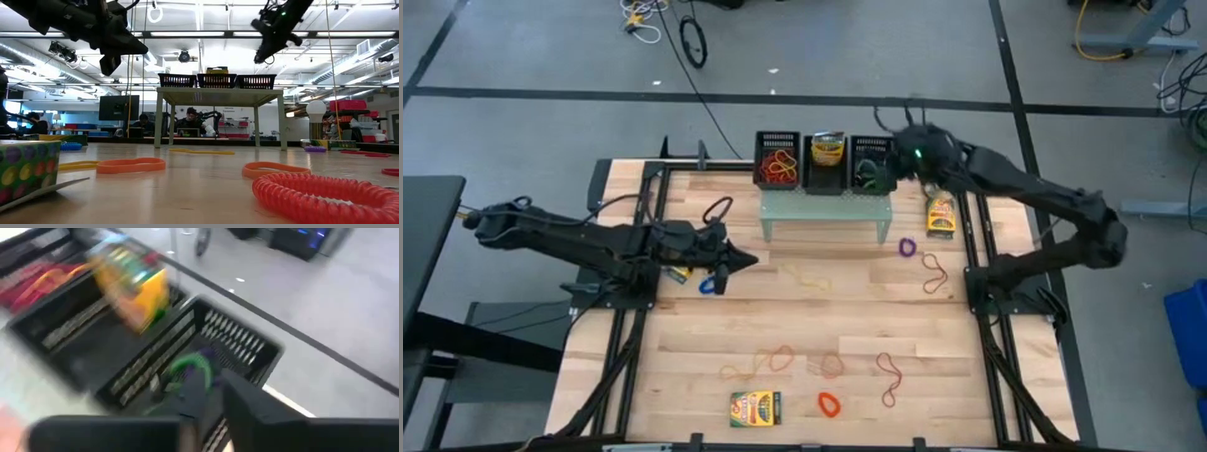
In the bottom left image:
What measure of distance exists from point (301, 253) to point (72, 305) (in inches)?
92.72

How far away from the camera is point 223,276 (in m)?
1.792

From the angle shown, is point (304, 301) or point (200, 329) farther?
point (304, 301)

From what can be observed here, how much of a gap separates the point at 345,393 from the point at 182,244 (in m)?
1.862

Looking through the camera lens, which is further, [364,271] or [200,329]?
[364,271]

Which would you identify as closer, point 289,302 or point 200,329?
point 200,329

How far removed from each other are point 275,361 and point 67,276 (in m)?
0.304

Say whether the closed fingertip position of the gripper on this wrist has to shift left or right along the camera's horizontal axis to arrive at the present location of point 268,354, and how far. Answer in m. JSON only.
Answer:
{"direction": "right", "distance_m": 0.064}

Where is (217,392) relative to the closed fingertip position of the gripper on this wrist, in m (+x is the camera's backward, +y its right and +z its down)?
(-0.112, 0.011, 0.037)

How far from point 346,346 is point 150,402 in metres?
1.758

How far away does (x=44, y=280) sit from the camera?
0.276 meters

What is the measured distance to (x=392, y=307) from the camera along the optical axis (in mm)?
1808

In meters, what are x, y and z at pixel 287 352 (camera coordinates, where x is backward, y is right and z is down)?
(-1.420, 0.636, 0.080)

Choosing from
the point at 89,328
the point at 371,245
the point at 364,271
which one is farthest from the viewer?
the point at 371,245

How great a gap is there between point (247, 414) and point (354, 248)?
3.033 metres

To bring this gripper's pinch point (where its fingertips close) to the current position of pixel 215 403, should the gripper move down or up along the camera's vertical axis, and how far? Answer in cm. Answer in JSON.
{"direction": "down", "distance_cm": 4.7}

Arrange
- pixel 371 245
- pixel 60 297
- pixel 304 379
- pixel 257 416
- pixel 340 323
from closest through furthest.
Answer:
1. pixel 257 416
2. pixel 60 297
3. pixel 304 379
4. pixel 340 323
5. pixel 371 245

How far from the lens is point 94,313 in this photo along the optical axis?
10.25 inches

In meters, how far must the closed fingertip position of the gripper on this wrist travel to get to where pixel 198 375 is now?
0.020

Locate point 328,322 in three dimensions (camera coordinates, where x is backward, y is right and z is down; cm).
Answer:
(-162.4, 106.1, -15.1)

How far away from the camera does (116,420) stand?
1.33 inches

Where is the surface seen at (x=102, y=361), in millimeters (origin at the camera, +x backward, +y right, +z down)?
(-237, -113, 24)

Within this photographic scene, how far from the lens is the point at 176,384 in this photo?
21.7 cm

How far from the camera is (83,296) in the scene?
239 mm

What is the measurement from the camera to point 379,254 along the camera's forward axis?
7.382 feet

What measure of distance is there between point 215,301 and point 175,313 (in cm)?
143.1

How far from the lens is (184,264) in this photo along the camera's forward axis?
6.003 feet
